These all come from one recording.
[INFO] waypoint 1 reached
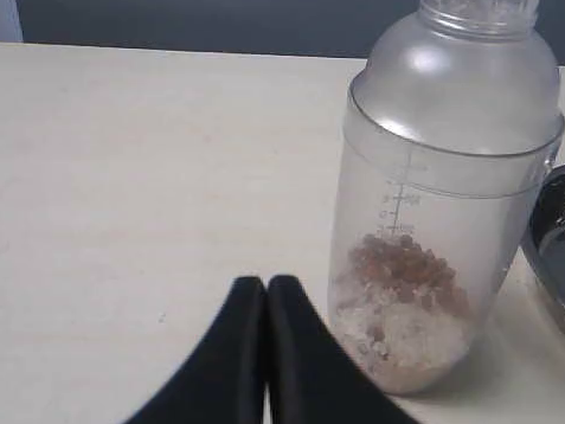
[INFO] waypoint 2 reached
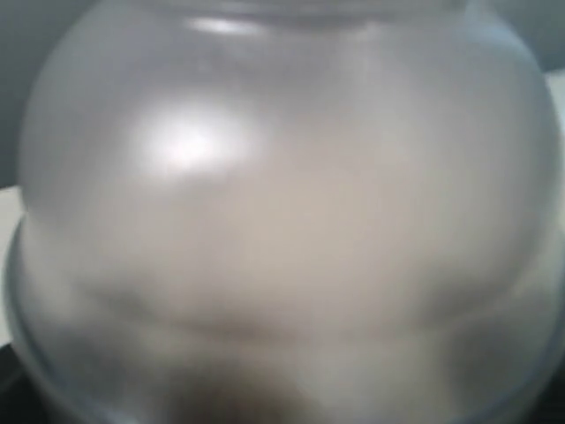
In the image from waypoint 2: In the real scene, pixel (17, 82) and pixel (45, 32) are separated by 9.8 centimeters, point to point.
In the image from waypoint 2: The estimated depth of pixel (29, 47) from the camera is 67.8 centimeters.
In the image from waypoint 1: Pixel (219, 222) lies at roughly 42.8 centimeters from the camera.
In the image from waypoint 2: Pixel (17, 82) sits 70.2 centimeters from the camera.
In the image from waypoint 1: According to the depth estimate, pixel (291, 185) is 47.3 centimeters from the camera.
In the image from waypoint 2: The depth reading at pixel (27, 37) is 67.0 centimeters.
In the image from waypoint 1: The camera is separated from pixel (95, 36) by 95.9 centimeters.
